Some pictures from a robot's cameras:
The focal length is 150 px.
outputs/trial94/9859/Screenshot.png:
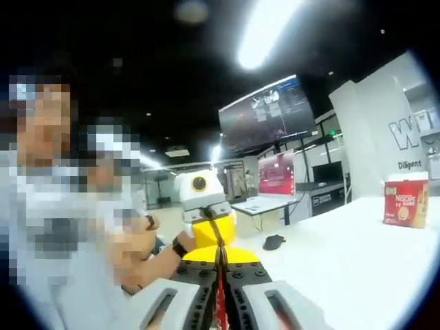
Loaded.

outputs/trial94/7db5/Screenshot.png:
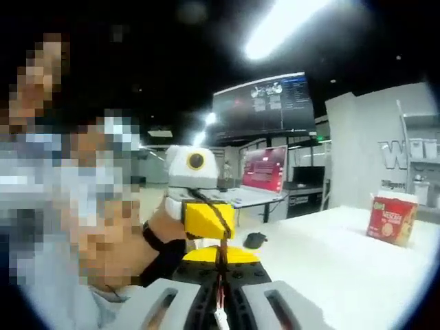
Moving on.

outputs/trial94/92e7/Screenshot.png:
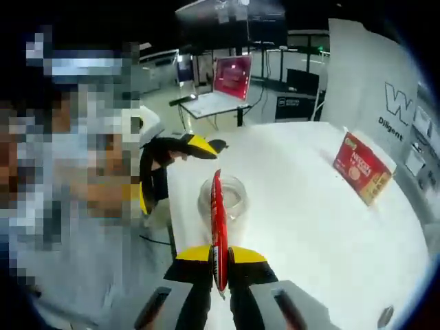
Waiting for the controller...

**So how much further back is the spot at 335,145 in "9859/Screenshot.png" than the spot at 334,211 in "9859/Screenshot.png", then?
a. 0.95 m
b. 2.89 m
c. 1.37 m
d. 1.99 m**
d

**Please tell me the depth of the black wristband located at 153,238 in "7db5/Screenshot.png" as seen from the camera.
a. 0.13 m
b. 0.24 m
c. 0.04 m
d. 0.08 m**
b

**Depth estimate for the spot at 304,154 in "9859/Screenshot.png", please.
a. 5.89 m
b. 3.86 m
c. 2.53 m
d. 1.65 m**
b

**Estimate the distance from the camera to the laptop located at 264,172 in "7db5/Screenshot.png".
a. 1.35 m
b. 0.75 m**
b

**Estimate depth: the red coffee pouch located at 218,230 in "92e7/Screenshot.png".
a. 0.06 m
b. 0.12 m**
b

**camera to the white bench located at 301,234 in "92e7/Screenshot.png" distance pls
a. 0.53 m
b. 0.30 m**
b

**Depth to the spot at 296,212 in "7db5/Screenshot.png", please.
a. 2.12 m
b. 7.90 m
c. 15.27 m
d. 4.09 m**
a

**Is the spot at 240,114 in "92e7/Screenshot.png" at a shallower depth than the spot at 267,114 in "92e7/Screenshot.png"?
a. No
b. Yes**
b

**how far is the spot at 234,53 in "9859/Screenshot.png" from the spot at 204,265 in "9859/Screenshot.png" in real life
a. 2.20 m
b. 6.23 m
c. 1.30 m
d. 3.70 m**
a

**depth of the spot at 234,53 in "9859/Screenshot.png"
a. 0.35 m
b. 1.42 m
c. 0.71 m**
b

